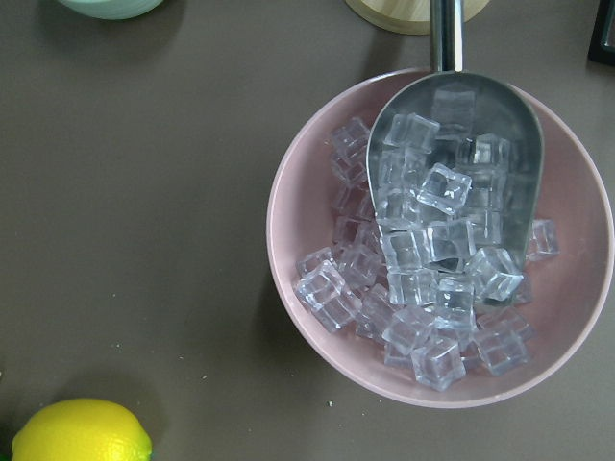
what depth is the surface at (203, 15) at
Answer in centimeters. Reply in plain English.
Looking through the camera, the surface at (203, 15) is about 39.6 cm away.
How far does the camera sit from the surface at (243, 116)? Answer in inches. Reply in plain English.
In camera coordinates, the surface at (243, 116) has a depth of 14.9 in.
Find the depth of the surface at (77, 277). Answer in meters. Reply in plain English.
The camera sees the surface at (77, 277) at a depth of 0.361 m.
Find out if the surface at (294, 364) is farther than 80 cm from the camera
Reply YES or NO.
NO
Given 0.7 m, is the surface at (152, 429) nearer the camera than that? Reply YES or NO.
YES
